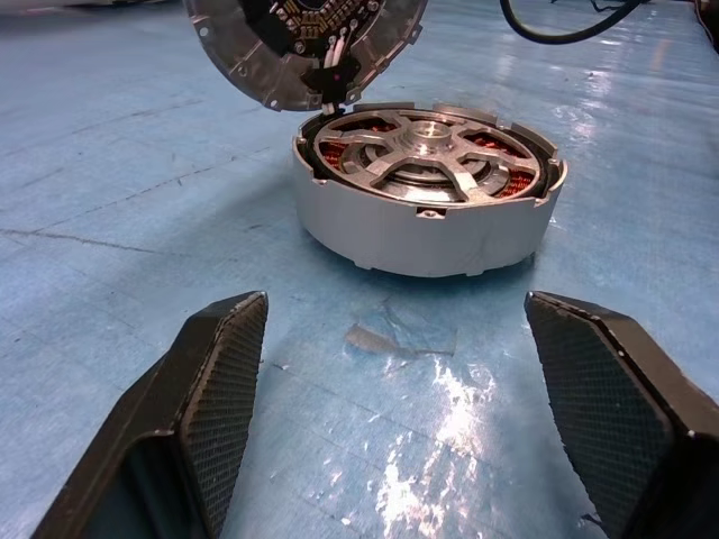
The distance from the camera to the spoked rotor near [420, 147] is 15.3 centimeters.
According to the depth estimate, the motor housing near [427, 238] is 12.6 centimeters from the camera.
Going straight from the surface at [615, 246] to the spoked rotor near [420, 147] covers 8.6 centimeters.
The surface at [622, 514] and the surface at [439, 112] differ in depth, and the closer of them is the surface at [622, 514].
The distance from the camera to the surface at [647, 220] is 18.6 centimeters.
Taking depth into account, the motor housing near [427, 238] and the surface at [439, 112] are 8.3 centimeters apart.
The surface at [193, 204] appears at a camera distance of 18.0 centimeters.
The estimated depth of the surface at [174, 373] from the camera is 7.0 centimeters.
